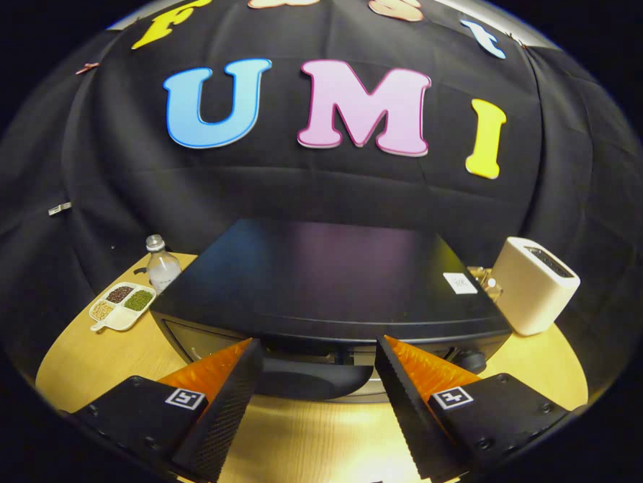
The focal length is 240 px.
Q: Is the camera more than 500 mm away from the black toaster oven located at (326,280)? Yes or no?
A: no
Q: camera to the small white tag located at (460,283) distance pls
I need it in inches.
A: 8.3 in
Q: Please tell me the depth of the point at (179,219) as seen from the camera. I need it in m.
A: 0.639 m
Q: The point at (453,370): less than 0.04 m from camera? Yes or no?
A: no
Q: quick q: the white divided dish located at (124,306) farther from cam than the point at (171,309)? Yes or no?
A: yes
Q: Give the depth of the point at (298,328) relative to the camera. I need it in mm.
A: 158 mm
